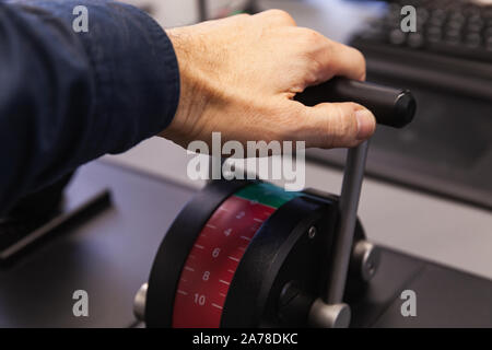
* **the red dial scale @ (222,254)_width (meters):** 0.032
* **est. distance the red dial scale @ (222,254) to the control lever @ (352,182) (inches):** 3.8
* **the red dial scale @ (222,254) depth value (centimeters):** 62.2
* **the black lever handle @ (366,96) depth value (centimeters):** 60.8
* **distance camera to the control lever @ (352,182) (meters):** 0.616
